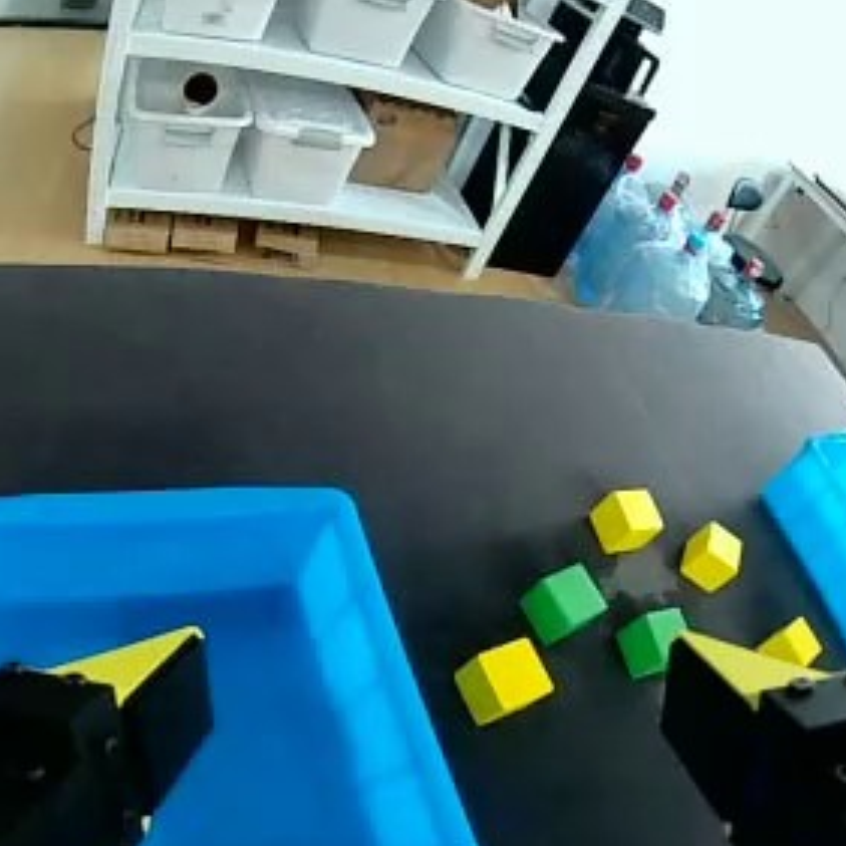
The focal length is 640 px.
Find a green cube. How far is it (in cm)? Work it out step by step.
Location: (564, 600)
Edges: (529, 624), (595, 581)
Size in pixels = sqrt((595 - 529)**2 + (624 - 581)**2) = 79 px
Physical size ~ 4.2 cm
Distance = focal length * physical size / size in pixels = 640 * 4.2 / 79 = 34.0 cm
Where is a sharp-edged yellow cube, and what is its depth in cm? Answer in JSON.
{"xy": [624, 519], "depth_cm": 37.5}
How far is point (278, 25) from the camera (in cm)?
129.2
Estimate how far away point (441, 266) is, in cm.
190.3
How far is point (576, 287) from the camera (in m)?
2.070
